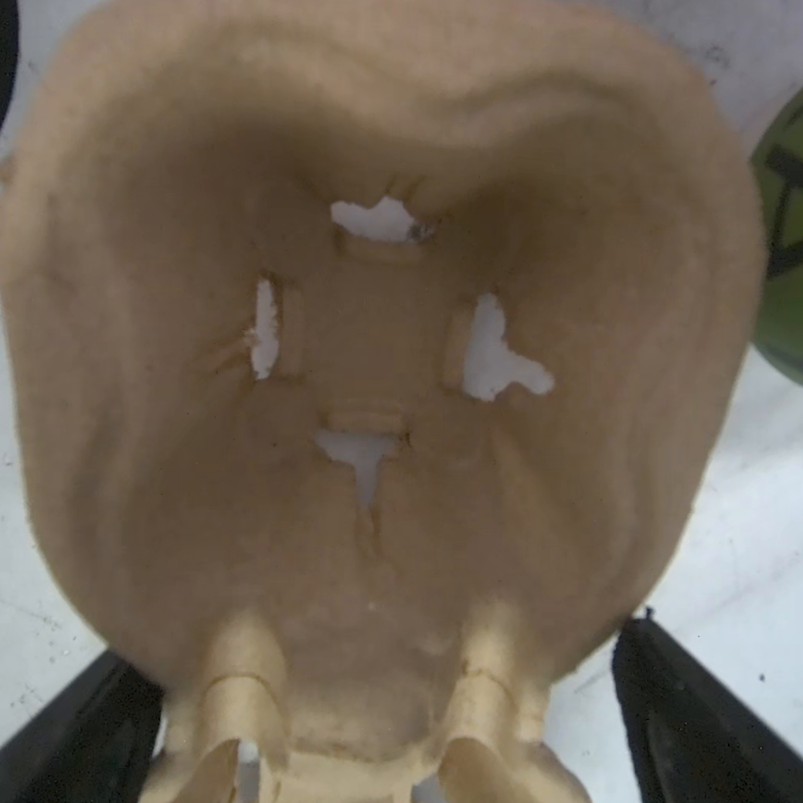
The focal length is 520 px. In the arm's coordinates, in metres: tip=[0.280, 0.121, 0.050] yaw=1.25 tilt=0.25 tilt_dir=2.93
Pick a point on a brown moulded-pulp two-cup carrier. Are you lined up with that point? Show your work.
Brown moulded-pulp two-cup carrier: pixel (179, 71)
Spot straight below the gripper: (391, 534)
Error right in the image ≈ -0.023 m
Error up in the image ≈ 0.085 m
Image right, in the arm's axes = (cos(yaw), sin(yaw)) = (cos(1.25), sin(1.25)) = (0.315, 0.949)
Image up, in the arm's axes = (-sin(yaw), cos(yaw)) = (-0.949, 0.315)
Move = error right × image right + error up × image up = -0.023 × (0.315, 0.949) + 0.085 × (-0.949, 0.315) = (-0.088, 0.005) m
New position = tip + move = (0.280, 0.121) + (-0.088, 0.005) = (0.192, 0.126) m
Length of the move = √((-0.088)² + 0.005²) = 0.088 m
Lined up (within 0.02 m)? 0.088 ≥ 0.02, so no
